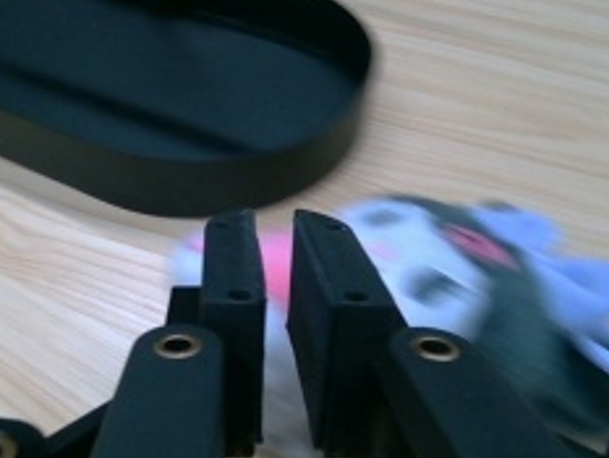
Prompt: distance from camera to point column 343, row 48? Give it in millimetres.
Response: 284 millimetres

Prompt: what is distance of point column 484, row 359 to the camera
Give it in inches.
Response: 2.8 inches

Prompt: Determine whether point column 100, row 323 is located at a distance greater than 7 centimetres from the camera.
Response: Yep

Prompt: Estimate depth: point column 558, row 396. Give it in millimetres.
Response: 133 millimetres

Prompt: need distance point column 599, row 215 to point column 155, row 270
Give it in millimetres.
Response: 172 millimetres

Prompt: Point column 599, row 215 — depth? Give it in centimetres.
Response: 23.7 centimetres

